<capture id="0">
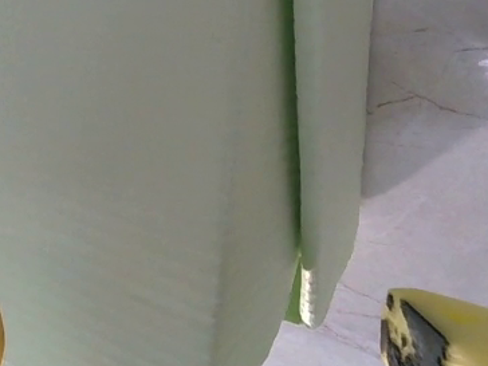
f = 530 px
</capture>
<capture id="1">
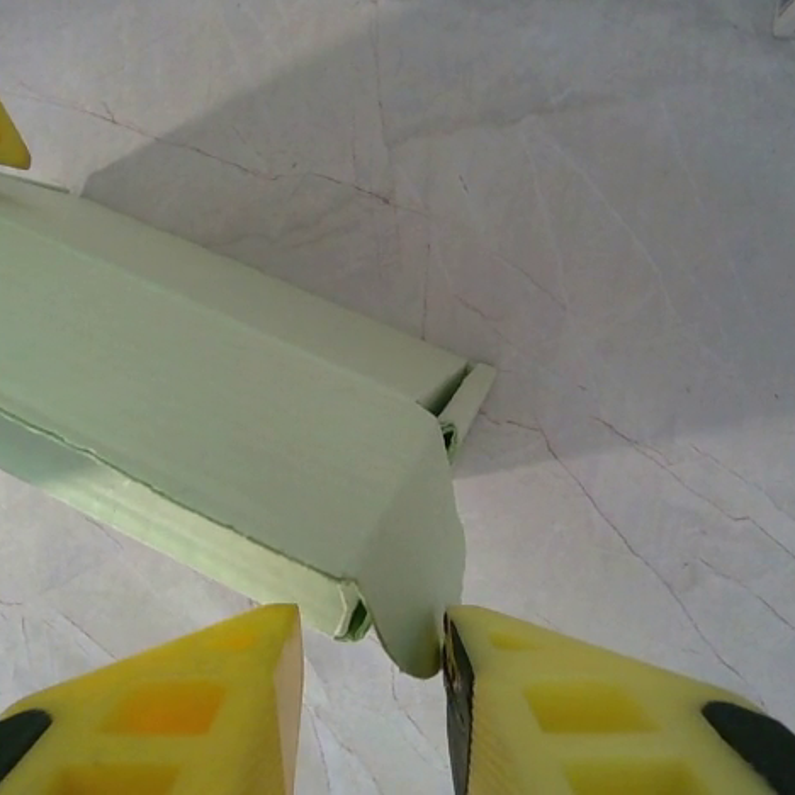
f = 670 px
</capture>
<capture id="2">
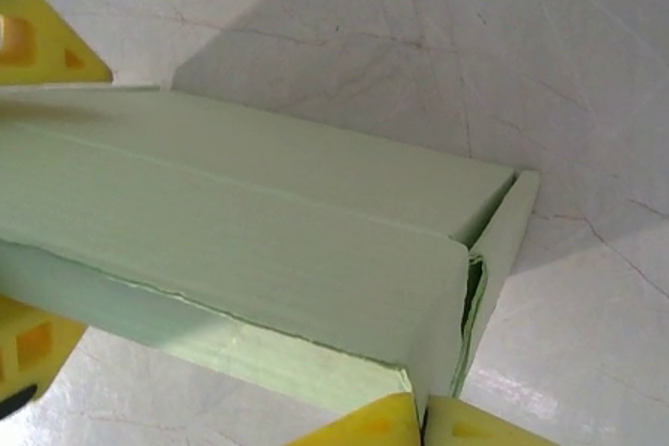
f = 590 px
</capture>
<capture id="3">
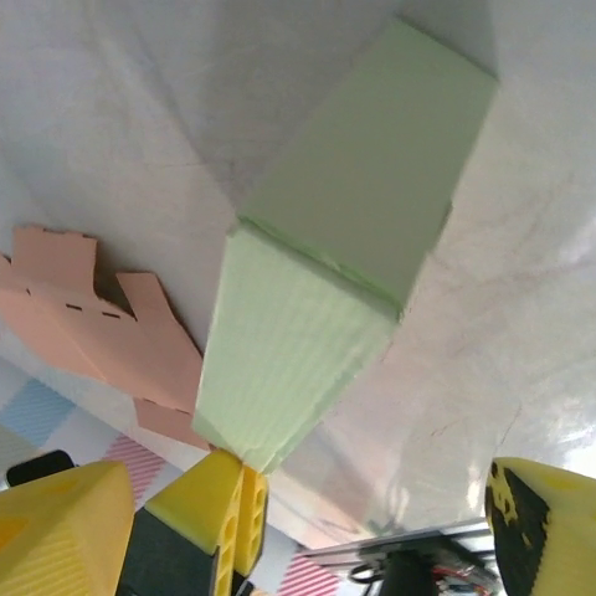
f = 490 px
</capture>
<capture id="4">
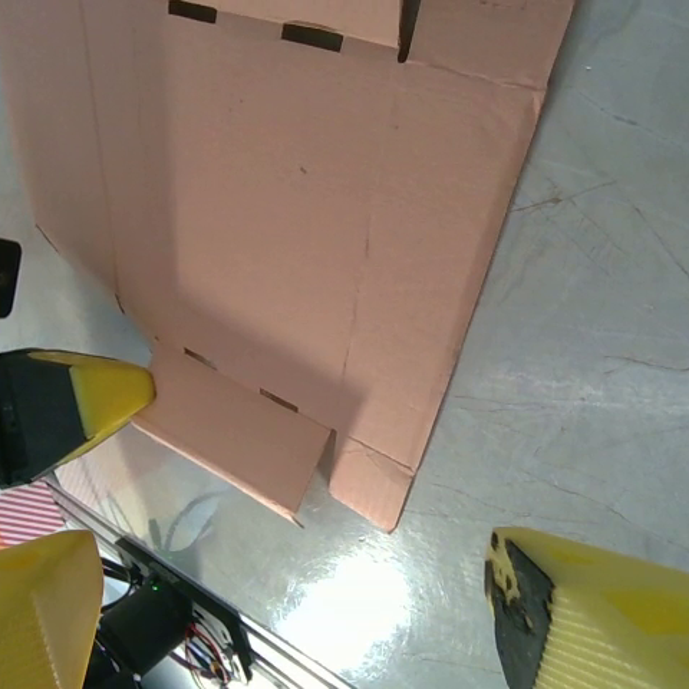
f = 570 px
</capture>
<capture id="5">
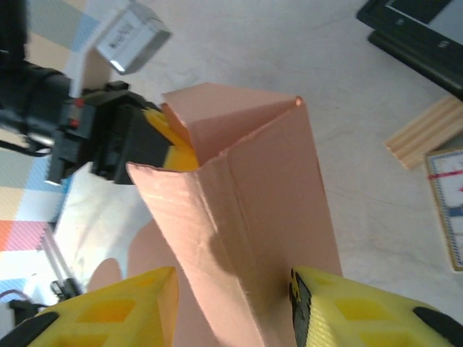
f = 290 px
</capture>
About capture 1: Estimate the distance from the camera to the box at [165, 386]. 8.4 centimeters
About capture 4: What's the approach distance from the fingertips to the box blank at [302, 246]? 13.8 centimeters
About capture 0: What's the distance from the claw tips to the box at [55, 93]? 4.8 centimeters
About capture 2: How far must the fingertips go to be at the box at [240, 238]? 4.8 centimeters
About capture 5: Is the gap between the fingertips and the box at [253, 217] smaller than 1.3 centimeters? No
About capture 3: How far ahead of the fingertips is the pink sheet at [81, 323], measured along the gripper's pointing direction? 31.5 centimeters
